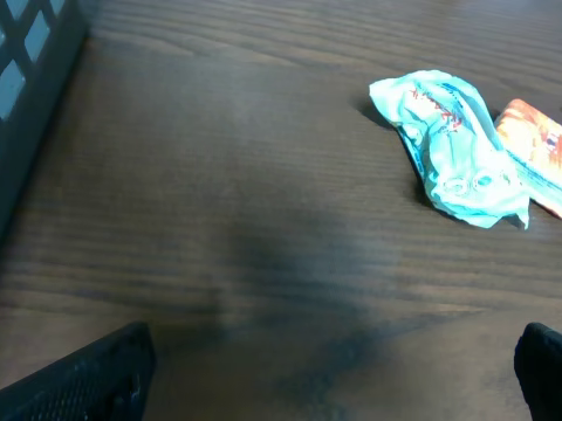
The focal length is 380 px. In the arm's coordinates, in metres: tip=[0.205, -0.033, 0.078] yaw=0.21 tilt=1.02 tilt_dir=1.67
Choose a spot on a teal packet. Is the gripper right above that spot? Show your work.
Teal packet: at (427, 101)
Spot straight below the gripper: (291, 387)
Error right in the picture: about 0.068 m
Error up in the picture: about 0.154 m
Picture right, in the arm's axes = (cos(yaw), sin(yaw)) = (cos(0.21), sin(0.21)) = (0.978, 0.208)
Picture up, in the arm's axes = (-sin(yaw), cos(yaw)) = (-0.208, 0.978)
Move = error right * picture right + error up * picture up = 0.068 * (0.978, 0.208) + 0.154 * (-0.208, 0.978) = (0.034, 0.165) m
New position = tip + move = (0.205, -0.033) + (0.034, 0.165) = (0.239, 0.132) m
Distance to move = sqrt(0.034^2 + 0.165^2) = 0.168 m
Lined up (within 0.02 m)? 0.168 >= 0.02, so no
